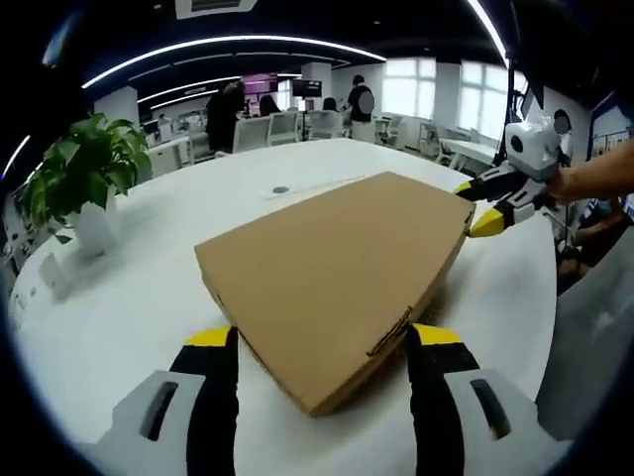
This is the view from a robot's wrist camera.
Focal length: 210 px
Calculate the distance from the shoe box seen at [338, 274] to the spot at [272, 362]. [cm] A rough figure will do.
roughly 7 centimeters
How far is the spot at [443, 307] from me, looking through this camera, in cm? A rough figure will do.
Its depth is about 21 centimeters.
Guess how far the spot at [224, 165] is from the lens. [cm] A rough figure will do.
It's about 72 centimeters away.
Order the white counter seen at [148, 277] and the shoe box seen at [338, 274] by distance to the camera: which is closest?
The shoe box is in front.
Please tell me whether the spot at [413, 96] or the spot at [488, 339] is farther from the camera.
The spot at [413, 96] is farther.
Tell me how far it is between the white counter seen at [148, 277] and the spot at [413, 96]. [cm] A rough figure will do.
It comes to 584 centimeters.
